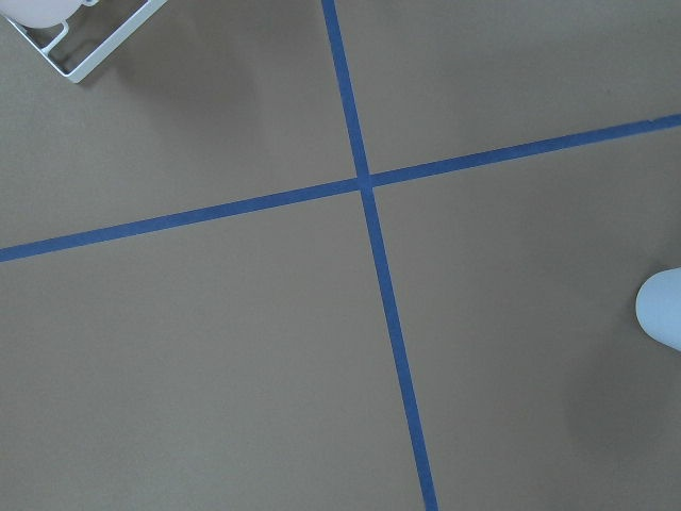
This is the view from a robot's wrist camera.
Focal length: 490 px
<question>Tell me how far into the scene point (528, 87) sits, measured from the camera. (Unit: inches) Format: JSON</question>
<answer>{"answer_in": 15.4}</answer>
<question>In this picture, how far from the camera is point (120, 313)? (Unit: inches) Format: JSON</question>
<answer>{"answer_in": 15.1}</answer>
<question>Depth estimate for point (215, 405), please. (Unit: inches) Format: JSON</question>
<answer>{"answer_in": 15.2}</answer>
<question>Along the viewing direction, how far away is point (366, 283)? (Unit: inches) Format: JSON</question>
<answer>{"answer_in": 15.3}</answer>
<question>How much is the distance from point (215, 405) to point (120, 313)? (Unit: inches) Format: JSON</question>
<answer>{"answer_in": 4.0}</answer>
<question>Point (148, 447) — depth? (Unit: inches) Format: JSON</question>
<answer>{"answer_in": 15.1}</answer>
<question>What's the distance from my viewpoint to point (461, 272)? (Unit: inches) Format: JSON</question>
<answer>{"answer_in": 15.3}</answer>
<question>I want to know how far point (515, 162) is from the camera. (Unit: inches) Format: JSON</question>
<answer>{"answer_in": 15.4}</answer>
